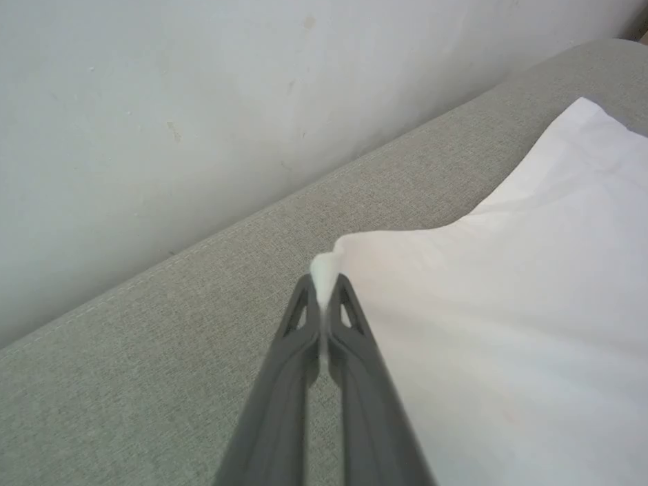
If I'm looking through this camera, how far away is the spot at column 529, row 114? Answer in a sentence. From the viewpoint of this photo, the spot at column 529, row 114 is 11.8 in away.
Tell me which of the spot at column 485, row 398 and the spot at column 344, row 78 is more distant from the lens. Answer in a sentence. Of the pair the spot at column 485, row 398 and the spot at column 344, row 78, the one farther out is the spot at column 344, row 78.
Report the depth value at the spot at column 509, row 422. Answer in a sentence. The camera sees the spot at column 509, row 422 at a depth of 6.7 in.
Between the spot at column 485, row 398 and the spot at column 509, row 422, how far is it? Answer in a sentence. In the real scene, the spot at column 509, row 422 and the spot at column 485, row 398 are separated by 0.6 in, point to point.
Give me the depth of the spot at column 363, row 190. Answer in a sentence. The camera sees the spot at column 363, row 190 at a depth of 10.0 in.
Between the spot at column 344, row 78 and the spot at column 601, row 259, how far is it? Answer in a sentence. The vector from the spot at column 601, row 259 to the spot at column 344, row 78 has a length of 9.6 in.
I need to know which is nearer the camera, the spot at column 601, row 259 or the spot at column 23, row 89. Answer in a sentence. Weighing the spot at column 601, row 259 against the spot at column 23, row 89 for camera distance, the nearer is the spot at column 23, row 89.
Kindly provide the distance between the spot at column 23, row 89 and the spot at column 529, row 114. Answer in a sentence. Going straight from the spot at column 23, row 89 to the spot at column 529, row 114 covers 14.7 in.
